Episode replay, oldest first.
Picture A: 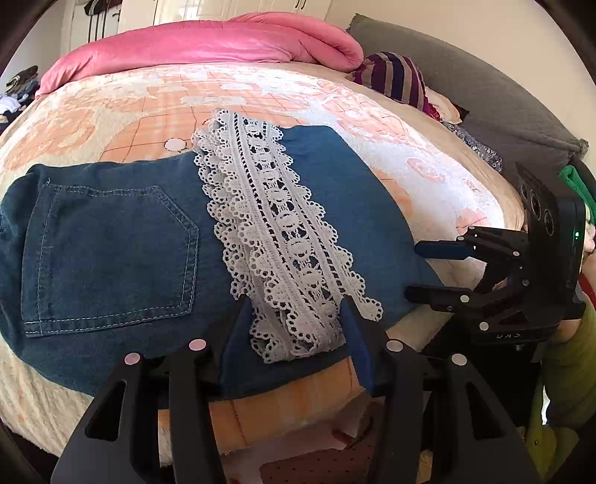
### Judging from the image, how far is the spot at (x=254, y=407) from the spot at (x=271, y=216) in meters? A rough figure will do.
0.12 m

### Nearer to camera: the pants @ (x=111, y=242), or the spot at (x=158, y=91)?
The pants @ (x=111, y=242)

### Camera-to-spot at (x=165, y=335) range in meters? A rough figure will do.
0.09 m

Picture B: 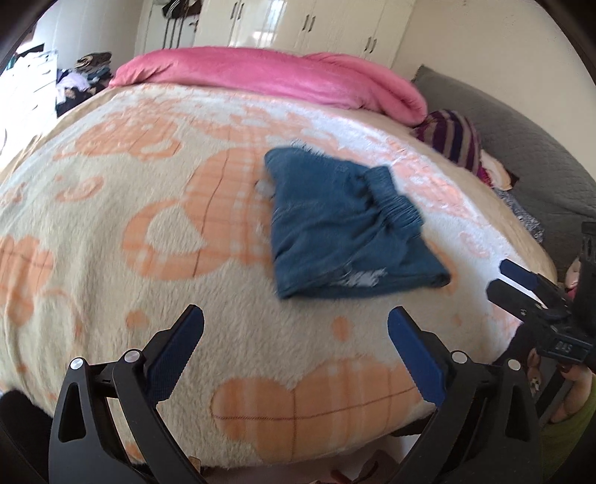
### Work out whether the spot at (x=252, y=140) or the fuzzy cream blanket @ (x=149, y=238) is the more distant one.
The spot at (x=252, y=140)

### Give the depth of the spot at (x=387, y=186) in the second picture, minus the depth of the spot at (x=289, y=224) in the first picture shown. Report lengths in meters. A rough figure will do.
0.07 m

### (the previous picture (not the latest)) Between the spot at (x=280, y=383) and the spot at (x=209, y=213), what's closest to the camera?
The spot at (x=280, y=383)

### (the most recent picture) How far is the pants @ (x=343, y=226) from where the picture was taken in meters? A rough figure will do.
0.16 m

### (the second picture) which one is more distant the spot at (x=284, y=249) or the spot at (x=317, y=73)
The spot at (x=317, y=73)

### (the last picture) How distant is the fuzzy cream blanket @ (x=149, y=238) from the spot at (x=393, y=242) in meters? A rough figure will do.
0.20 m

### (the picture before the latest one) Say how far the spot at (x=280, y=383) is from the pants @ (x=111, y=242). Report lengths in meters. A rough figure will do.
0.12 m

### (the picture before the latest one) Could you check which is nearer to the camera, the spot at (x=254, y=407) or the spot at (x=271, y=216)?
The spot at (x=254, y=407)

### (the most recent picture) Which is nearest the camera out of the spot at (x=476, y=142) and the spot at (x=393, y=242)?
The spot at (x=393, y=242)

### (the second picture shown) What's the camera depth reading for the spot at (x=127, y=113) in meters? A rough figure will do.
0.33 m

